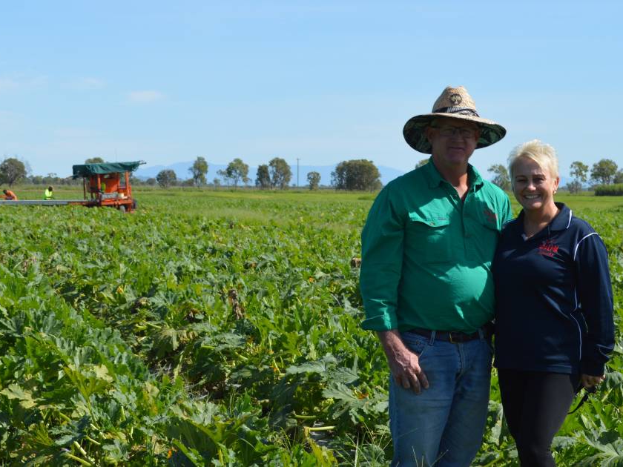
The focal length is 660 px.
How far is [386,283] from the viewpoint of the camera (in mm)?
2877

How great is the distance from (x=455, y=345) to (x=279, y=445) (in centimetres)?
123

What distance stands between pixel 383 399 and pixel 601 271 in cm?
161

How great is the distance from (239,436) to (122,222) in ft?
50.4

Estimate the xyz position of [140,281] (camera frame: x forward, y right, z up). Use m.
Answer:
(7.36, -1.93, -0.54)

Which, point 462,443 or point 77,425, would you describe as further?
point 77,425

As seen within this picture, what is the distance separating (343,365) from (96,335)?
1.89 meters

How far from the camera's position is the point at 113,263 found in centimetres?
862

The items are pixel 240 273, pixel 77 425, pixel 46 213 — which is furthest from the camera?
pixel 46 213

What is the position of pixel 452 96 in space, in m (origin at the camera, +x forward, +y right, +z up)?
(2.99, 0.62, 0.61)

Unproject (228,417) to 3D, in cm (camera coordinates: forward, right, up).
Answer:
(339, -43, -95)

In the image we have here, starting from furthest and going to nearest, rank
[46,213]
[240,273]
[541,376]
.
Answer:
[46,213] > [240,273] > [541,376]

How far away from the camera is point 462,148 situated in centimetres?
300

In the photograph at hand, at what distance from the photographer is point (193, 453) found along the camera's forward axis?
2.95 m

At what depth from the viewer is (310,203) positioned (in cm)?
4112

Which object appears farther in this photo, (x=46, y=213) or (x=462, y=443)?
(x=46, y=213)

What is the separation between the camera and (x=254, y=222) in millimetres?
18279

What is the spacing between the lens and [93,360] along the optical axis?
4457 millimetres

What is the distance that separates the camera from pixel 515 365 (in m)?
2.92

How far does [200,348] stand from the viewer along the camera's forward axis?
5.58m

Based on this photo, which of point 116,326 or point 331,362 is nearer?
point 331,362

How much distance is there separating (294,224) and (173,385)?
14263 millimetres

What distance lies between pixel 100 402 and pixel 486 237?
2.42 meters
